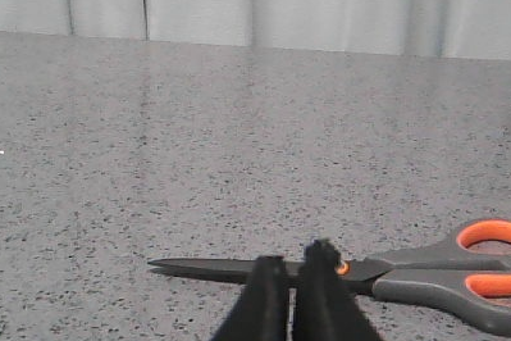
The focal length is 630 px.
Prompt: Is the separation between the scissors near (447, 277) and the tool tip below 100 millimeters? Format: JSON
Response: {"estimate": false}

